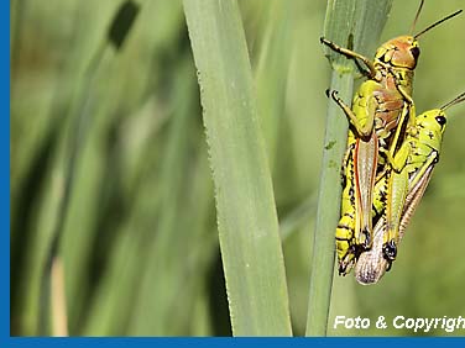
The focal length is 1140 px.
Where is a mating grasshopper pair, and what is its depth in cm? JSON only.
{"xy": [385, 154], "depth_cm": 15.9}
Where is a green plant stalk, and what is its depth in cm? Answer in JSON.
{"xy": [236, 153], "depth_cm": 13.3}
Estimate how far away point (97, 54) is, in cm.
16.9
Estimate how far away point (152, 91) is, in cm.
19.3
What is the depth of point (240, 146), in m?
0.133
